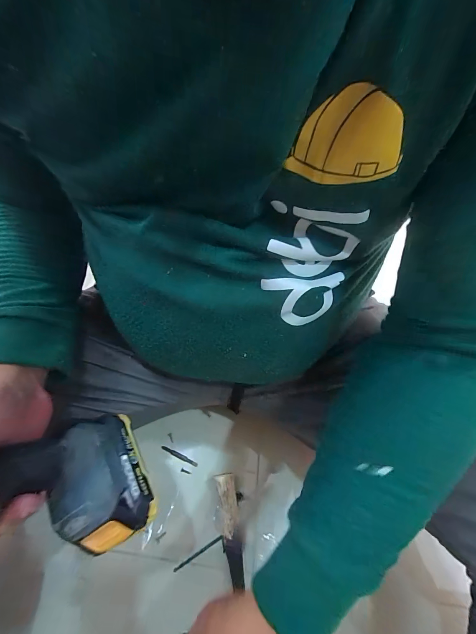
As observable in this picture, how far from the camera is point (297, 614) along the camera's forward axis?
0.635 feet

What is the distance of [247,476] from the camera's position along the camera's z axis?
42.6 cm

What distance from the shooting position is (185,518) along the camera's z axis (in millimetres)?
398

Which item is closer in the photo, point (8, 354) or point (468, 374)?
point (468, 374)

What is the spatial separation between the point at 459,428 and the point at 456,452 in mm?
16

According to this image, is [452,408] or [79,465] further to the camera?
[79,465]

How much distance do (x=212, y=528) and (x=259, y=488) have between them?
8.5 cm

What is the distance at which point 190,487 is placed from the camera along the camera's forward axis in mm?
418

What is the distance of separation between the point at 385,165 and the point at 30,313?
31.8cm

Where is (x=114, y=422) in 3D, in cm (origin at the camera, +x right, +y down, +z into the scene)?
(-13.2, 11.3, 29.4)

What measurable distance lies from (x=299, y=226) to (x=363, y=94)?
0.090 meters

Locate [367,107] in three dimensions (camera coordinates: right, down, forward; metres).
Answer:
(0.062, -0.102, 0.145)

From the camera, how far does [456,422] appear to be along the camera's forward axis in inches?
7.72

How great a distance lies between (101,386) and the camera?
0.317 m

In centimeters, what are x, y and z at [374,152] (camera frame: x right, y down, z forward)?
(7.1, -8.6, 15.6)

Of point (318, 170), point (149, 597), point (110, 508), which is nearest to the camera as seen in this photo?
point (318, 170)

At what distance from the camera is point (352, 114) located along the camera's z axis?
0.493 ft

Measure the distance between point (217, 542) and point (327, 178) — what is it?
1.472 ft

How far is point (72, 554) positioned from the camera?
0.370 metres

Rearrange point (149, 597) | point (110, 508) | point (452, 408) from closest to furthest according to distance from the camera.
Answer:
point (452, 408)
point (110, 508)
point (149, 597)

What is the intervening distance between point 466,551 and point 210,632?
21.5 cm

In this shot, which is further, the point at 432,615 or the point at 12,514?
the point at 432,615

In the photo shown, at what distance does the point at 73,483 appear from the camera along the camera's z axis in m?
0.242
